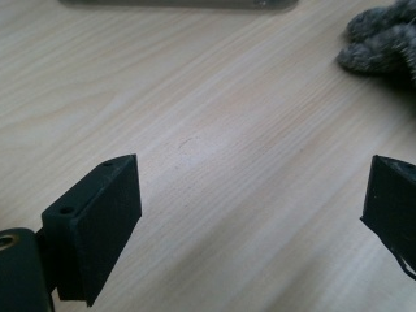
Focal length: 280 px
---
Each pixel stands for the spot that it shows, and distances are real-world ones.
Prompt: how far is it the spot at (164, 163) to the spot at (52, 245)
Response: about 9.0 cm

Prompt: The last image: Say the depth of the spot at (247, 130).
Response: about 15.8 cm

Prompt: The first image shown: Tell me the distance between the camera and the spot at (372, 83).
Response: about 17.0 cm

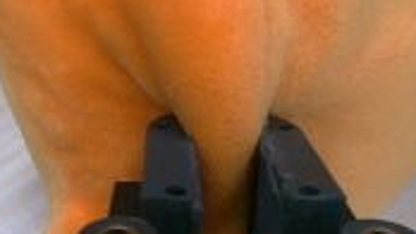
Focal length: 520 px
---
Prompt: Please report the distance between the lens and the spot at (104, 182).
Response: about 10.9 cm

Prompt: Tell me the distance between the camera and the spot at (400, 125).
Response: about 11.8 cm

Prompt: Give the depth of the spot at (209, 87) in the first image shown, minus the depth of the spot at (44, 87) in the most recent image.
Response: 7.8 cm

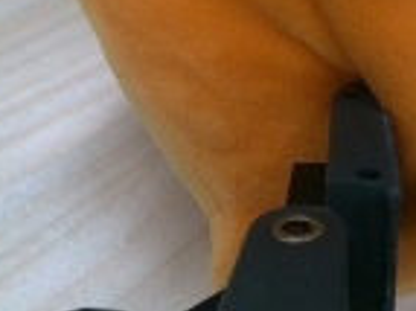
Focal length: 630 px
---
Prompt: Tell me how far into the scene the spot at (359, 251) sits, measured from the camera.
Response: about 7.7 cm

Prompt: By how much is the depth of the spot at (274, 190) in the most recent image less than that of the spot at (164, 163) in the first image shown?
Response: 4.1 cm

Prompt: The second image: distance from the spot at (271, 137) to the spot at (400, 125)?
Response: about 3.9 cm

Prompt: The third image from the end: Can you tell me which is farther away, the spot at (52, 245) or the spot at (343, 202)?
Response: the spot at (343, 202)

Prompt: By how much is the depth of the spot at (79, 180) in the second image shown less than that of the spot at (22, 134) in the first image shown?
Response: 5.8 cm

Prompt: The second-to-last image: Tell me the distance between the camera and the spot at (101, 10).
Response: about 9.0 cm

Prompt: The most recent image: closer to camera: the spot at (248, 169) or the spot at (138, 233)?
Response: the spot at (248, 169)

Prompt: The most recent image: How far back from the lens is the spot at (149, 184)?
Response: about 16.6 cm

